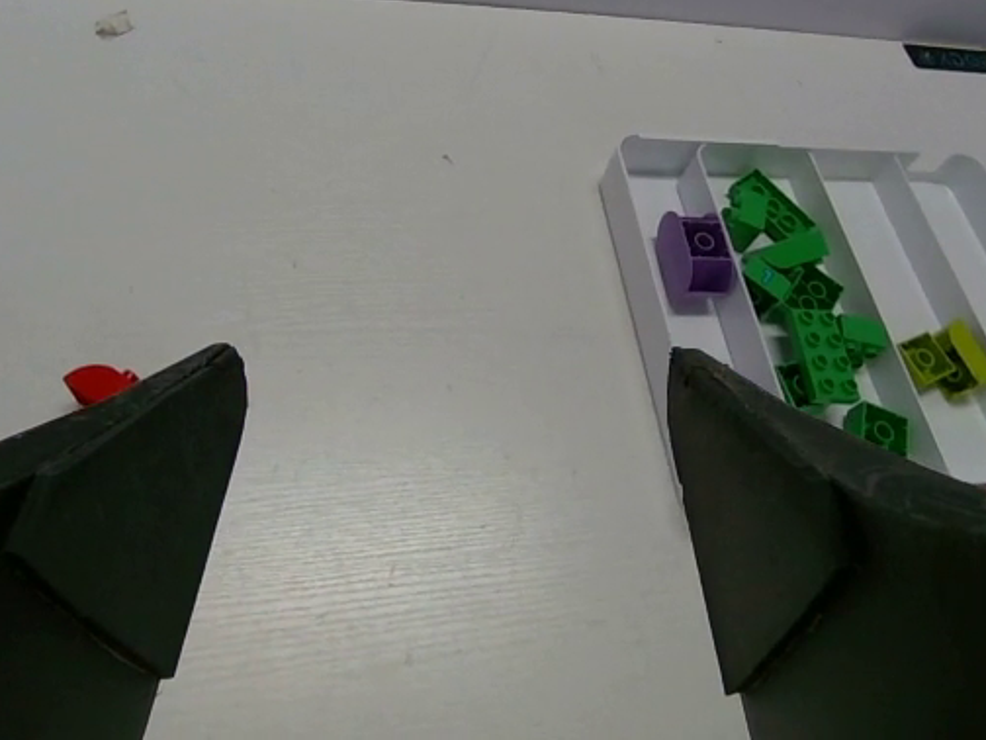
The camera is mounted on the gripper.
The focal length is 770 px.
- would 0.1 meters of forward travel leave the gripper short of the purple brick at x=693, y=251
- Yes.
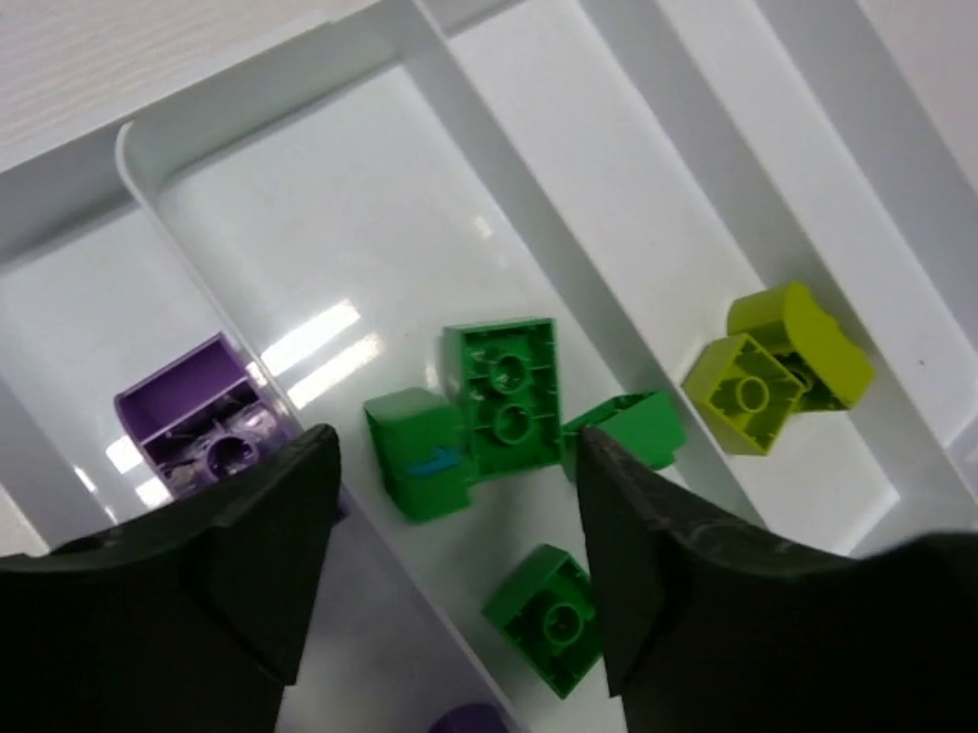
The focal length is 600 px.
- would 0.2 meters of forward travel leave the gripper short of the shallow white plastic divided tray at x=388, y=179
- No.
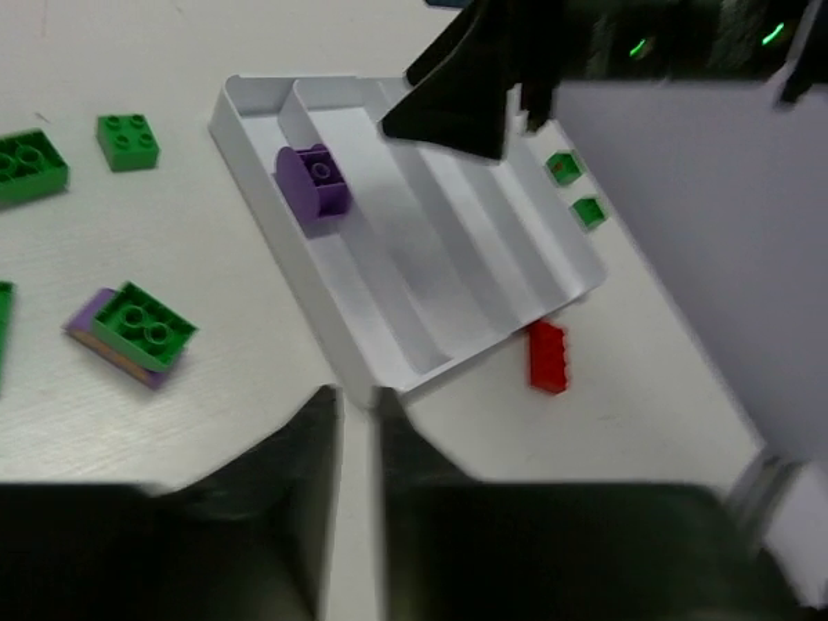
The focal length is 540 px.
- would 0.15 meters of forward travel leave the gripper short of the white tray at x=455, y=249
- Yes.
